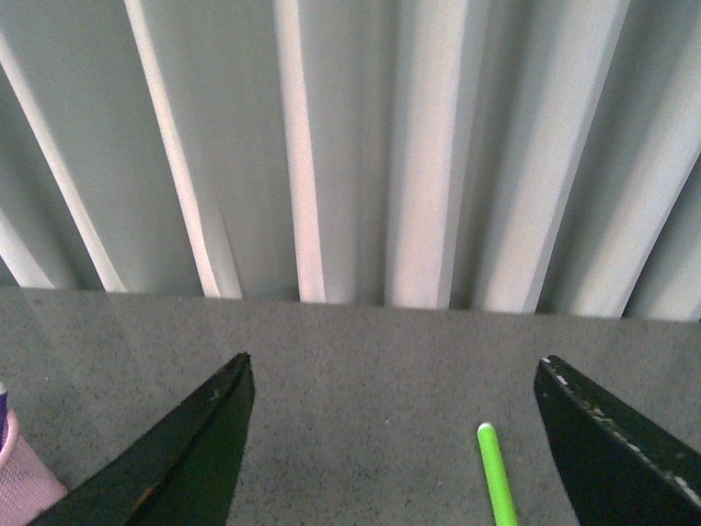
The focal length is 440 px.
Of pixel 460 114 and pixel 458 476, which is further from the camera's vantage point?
pixel 460 114

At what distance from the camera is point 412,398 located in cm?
42.1

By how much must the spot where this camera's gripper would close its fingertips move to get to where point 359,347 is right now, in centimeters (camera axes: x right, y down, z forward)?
(0.2, 6.5, 37.8)

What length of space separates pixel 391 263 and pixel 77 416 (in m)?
0.358

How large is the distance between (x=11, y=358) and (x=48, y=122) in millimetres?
260

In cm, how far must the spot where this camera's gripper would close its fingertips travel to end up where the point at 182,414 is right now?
4.5

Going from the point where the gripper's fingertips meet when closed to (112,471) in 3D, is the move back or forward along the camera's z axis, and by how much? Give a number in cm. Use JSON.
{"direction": "back", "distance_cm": 3.6}

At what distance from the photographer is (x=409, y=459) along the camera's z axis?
367 millimetres

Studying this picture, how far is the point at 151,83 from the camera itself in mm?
373

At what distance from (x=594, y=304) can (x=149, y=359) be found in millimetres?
506

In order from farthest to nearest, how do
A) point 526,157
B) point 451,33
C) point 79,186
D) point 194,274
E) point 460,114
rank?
point 194,274 > point 79,186 > point 526,157 > point 460,114 > point 451,33

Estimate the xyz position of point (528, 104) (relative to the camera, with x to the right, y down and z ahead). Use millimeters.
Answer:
(162, -149, 395)

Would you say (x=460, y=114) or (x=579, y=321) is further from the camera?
(x=579, y=321)

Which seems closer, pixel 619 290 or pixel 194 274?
pixel 619 290

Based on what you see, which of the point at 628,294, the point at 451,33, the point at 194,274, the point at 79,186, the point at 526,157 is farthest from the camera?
the point at 194,274

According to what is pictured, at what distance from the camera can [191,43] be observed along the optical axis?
382 millimetres

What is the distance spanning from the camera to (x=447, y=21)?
0.337 m

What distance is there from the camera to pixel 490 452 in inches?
14.10

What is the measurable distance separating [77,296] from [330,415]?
1.235 ft

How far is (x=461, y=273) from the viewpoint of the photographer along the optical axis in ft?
1.758

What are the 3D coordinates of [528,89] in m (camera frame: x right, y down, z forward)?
(0.160, -0.161, 0.390)

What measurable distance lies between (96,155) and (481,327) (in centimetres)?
45.7

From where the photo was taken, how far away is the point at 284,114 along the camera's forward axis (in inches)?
15.50

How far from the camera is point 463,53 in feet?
1.146

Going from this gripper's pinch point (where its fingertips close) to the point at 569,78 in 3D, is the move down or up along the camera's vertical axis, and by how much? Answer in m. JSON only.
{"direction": "up", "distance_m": 0.180}

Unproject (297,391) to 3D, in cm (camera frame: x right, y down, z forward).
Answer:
(-5.3, 12.2, 43.0)

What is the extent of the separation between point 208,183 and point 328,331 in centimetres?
20.7
